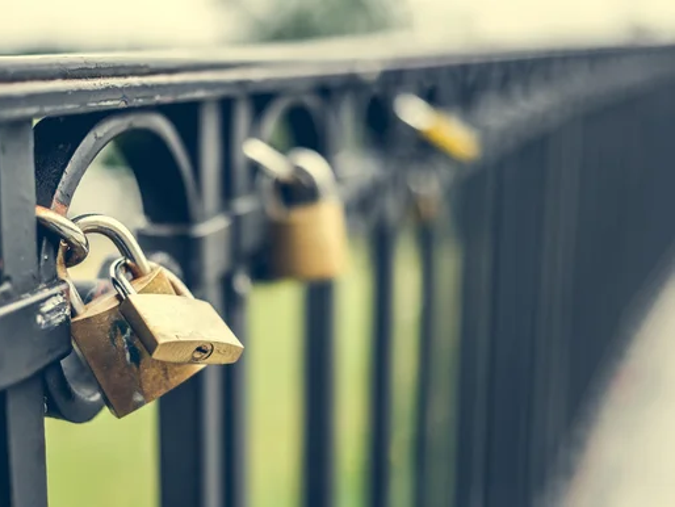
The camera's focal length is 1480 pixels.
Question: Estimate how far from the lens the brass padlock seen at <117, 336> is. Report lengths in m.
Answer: 0.456 m.

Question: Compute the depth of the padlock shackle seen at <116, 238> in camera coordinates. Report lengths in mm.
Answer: 471 mm.

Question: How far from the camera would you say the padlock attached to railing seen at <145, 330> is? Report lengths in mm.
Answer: 447 mm.

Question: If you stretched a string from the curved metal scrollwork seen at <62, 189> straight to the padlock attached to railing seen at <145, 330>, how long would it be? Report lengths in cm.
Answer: 5.2 cm.

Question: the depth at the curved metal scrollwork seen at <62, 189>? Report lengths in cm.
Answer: 46.0 cm.

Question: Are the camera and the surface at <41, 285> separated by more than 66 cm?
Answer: No.

